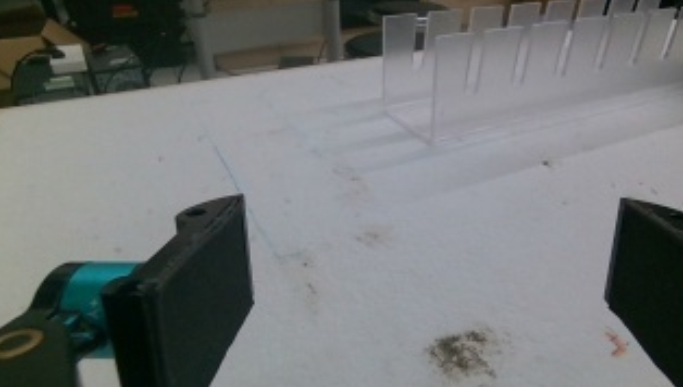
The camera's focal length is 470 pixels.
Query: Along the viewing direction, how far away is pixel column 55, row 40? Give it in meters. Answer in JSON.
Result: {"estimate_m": 2.230}
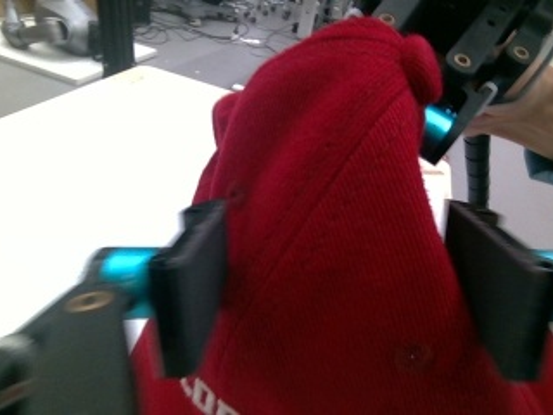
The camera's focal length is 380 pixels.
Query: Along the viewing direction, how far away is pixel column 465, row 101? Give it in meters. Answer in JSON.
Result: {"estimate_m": 0.119}
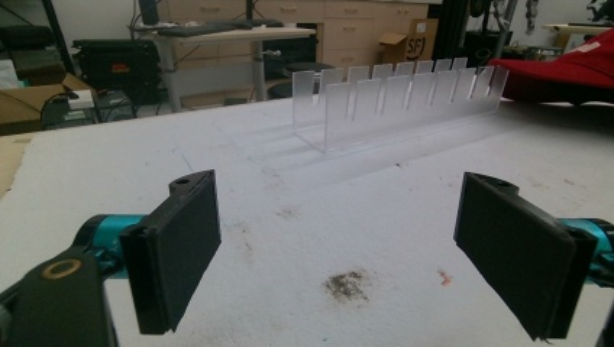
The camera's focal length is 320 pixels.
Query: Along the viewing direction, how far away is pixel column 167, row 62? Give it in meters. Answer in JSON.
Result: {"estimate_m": 1.684}
